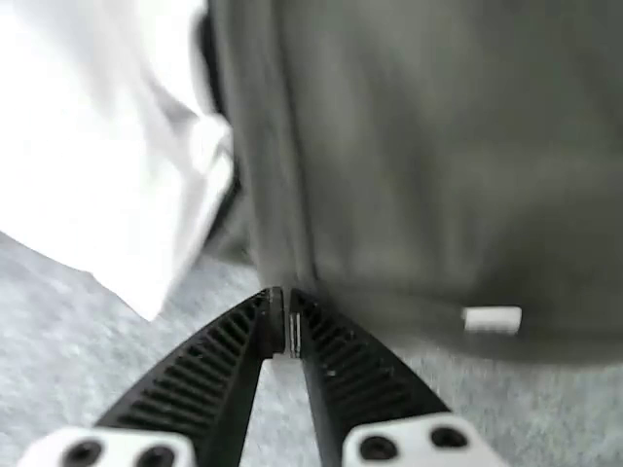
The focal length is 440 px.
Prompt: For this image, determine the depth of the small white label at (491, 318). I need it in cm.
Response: Roughly 14 cm.

